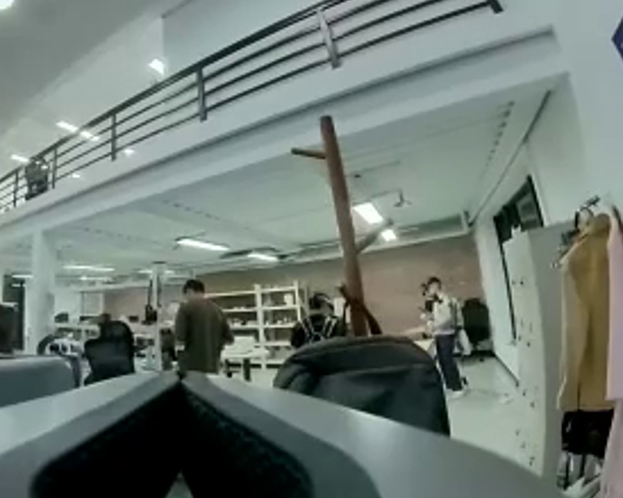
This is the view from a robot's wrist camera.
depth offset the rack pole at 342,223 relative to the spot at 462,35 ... -1.3 m.
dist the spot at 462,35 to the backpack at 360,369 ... 2.3 m.
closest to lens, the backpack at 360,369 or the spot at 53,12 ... The backpack at 360,369.
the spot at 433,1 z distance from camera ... 2.4 m.
